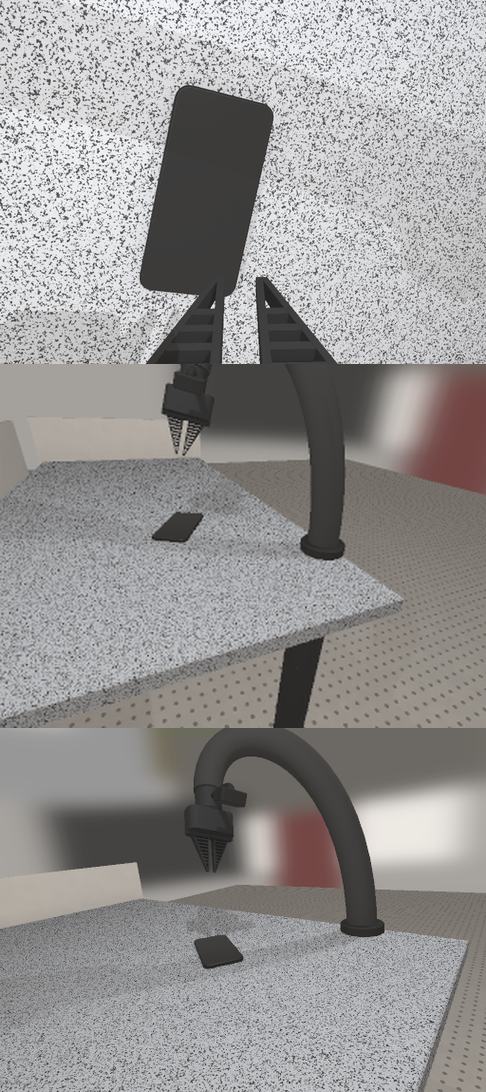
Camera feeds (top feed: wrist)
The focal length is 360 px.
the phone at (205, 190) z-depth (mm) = 276
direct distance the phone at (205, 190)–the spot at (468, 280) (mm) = 284
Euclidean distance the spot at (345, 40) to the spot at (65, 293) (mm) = 296
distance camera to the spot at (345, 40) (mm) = 293
